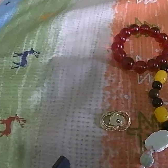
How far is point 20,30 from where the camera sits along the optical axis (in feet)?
0.737

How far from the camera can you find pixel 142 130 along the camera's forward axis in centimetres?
12.5

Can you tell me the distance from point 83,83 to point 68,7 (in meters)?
0.144

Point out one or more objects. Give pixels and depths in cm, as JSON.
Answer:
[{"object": "striped bedspread", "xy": [48, 90], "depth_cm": 16.1}]

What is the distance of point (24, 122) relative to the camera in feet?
0.487

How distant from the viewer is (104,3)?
0.720ft

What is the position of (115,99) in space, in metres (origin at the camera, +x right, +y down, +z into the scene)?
(0.029, 0.014, 0.144)

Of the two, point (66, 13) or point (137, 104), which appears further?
point (66, 13)

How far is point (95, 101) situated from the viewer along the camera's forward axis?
146 millimetres

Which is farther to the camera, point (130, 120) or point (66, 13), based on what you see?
point (66, 13)

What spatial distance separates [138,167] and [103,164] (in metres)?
0.029

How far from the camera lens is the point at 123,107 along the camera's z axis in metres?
0.139

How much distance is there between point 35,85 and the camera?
16.7 cm

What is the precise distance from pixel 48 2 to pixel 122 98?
0.732 feet

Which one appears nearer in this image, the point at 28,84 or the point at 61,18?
the point at 28,84

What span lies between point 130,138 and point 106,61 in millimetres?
84

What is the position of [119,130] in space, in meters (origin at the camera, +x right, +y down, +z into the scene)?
(0.030, 0.039, 0.129)

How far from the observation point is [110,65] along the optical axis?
16.5 cm
